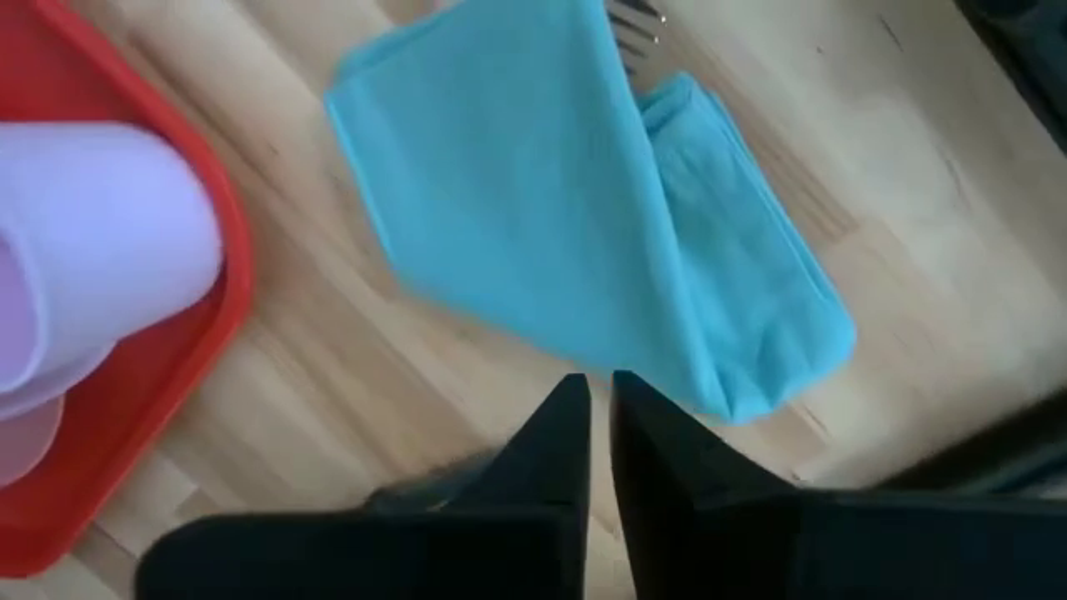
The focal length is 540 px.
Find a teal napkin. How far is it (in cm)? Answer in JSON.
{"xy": [520, 152], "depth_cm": 20.0}
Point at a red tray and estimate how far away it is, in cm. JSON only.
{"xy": [69, 82], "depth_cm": 23.4}
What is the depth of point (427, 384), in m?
0.261
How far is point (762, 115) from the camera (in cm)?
19.4
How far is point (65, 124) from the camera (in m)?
0.193
